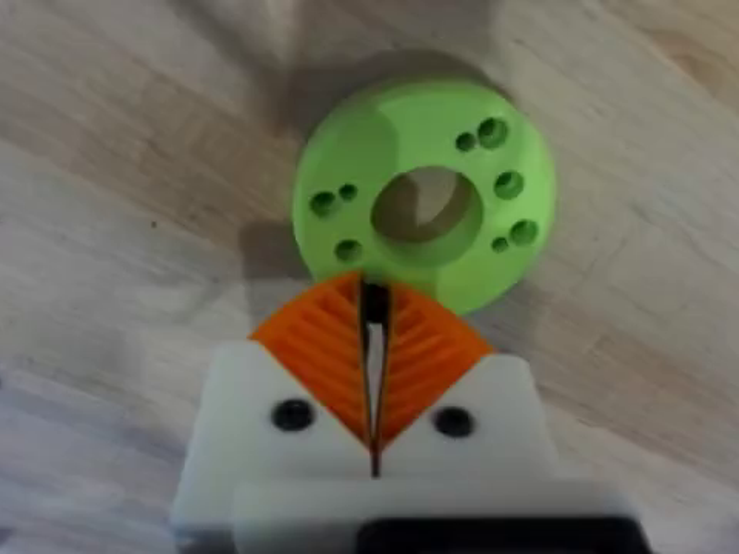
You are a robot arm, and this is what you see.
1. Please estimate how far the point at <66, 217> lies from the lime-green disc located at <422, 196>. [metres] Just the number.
0.125
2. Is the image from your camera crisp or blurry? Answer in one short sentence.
The image is somewhat blurry.
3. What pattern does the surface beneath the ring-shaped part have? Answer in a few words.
Wood grain
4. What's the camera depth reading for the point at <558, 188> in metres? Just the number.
0.208
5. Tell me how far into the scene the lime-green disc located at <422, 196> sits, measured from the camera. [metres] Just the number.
0.200
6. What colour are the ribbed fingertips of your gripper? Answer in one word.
Orange
